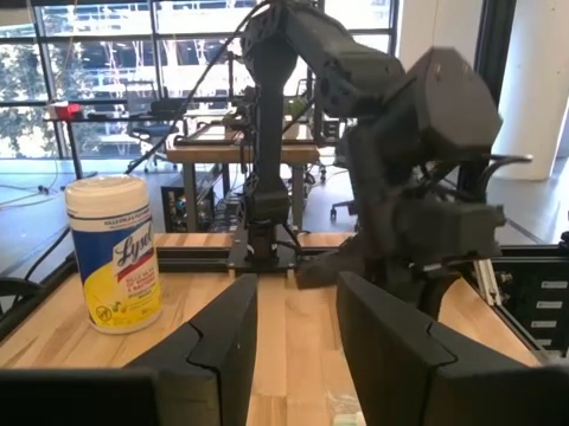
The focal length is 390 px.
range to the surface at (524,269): 0.71 metres
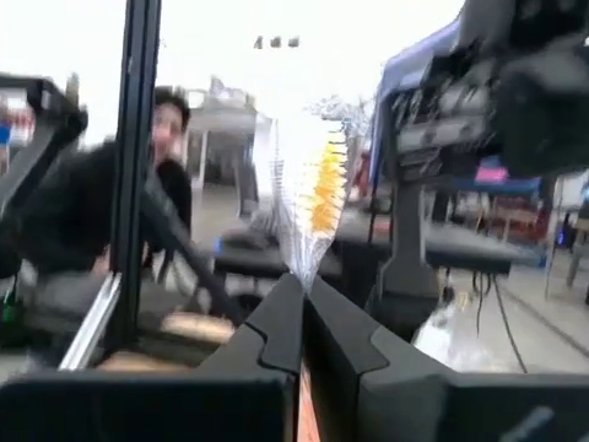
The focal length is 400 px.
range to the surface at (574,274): 5.21 metres
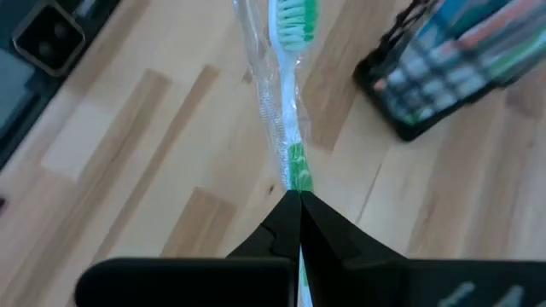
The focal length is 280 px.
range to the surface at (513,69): 0.15 metres
